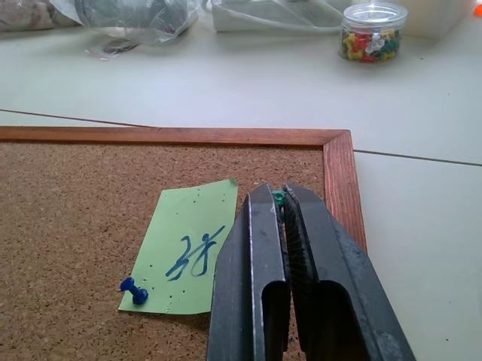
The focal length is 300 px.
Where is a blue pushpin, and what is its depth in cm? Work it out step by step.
Location: (134, 292)
Edges: (123, 280), (145, 302)
Size in the image = √((145 − 123)² + (302 − 280)²) = 31 px
Real size ≈ 1.4 cm
Depth = focal length × real size ÷ size in the image = 300 × 1.4 ÷ 31 = 13.5 cm
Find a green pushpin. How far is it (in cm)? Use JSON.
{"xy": [279, 199], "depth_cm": 8.9}
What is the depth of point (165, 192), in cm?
18.1
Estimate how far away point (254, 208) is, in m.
0.080
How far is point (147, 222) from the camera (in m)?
0.167
